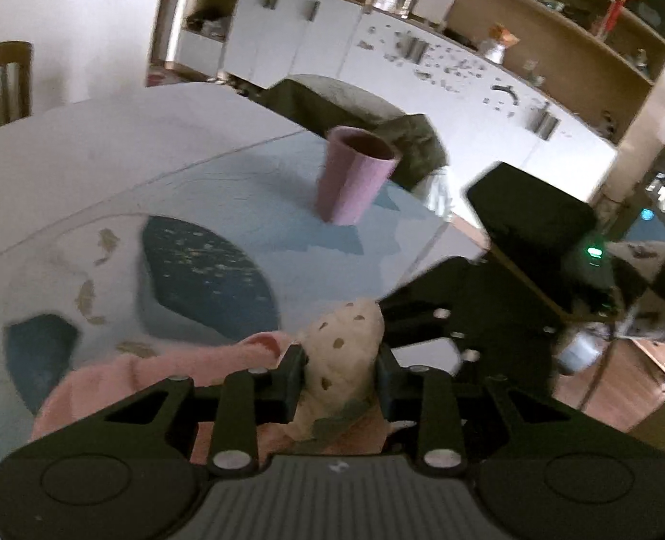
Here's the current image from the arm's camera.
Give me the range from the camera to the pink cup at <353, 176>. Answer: roughly 38.0 cm
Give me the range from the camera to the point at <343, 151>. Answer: roughly 36.7 cm
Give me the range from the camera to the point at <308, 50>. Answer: roughly 198.2 cm
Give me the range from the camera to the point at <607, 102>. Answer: roughly 143.6 cm
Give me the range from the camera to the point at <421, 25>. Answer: roughly 162.3 cm
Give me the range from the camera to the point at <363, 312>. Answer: roughly 13.9 cm
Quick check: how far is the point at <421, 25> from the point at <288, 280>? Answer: roughly 194.9 cm
